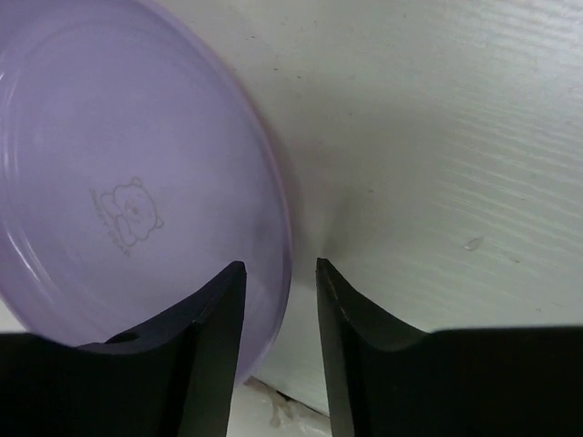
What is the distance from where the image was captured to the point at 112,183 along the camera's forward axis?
0.178 m

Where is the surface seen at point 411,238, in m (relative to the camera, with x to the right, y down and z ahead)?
(0.045, 0.006, 0.136)

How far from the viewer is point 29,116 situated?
7.19 inches

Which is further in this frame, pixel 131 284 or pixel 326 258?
pixel 131 284

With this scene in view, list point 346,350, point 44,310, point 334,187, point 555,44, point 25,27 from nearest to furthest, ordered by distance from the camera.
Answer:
1. point 346,350
2. point 555,44
3. point 334,187
4. point 25,27
5. point 44,310

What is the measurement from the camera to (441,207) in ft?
0.422

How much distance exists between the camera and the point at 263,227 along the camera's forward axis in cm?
15.7

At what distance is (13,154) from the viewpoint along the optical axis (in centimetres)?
19.5

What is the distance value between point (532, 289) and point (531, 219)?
2.6 cm

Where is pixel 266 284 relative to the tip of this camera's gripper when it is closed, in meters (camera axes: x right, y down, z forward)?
(-0.007, 0.010, 0.015)

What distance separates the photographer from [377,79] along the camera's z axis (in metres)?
0.123

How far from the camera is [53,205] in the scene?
197mm

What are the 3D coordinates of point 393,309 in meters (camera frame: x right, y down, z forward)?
(0.041, 0.036, 0.149)

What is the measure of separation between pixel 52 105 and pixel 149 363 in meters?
0.174

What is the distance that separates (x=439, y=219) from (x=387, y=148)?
0.032m

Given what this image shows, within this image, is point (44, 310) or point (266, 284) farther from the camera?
point (44, 310)

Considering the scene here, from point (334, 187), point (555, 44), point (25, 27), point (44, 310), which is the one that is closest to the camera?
point (555, 44)

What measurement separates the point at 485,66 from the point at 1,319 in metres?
0.332

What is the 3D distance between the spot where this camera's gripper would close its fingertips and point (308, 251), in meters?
0.014

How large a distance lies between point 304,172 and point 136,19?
0.093 m

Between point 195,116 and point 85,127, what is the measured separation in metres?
0.063

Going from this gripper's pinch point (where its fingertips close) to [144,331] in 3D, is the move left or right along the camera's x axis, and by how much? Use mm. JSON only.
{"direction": "left", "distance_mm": 27}

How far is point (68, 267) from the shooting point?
8.22 inches

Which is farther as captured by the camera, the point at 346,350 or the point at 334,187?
the point at 334,187

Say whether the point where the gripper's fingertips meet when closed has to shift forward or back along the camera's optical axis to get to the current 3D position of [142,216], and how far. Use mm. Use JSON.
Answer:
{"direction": "forward", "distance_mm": 31}

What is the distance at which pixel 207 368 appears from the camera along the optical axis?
0.279 ft

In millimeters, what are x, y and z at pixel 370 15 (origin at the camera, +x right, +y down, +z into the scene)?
(25, -68, 117)
